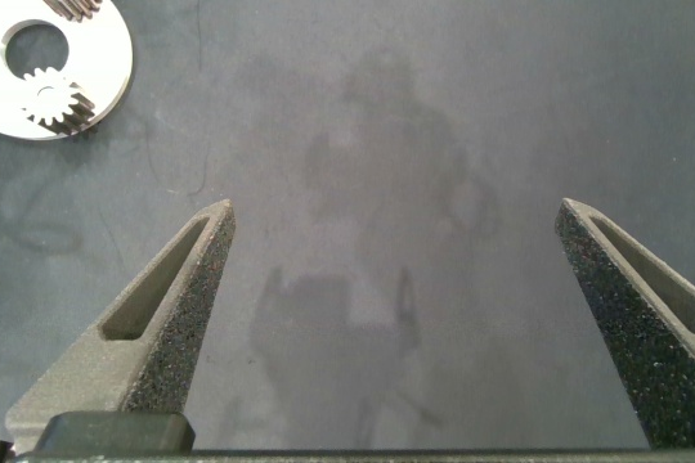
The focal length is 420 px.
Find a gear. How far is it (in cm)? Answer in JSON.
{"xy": [58, 109], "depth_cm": 29.3}
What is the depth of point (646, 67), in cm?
38.8
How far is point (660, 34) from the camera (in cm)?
39.3
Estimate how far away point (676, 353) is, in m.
0.076
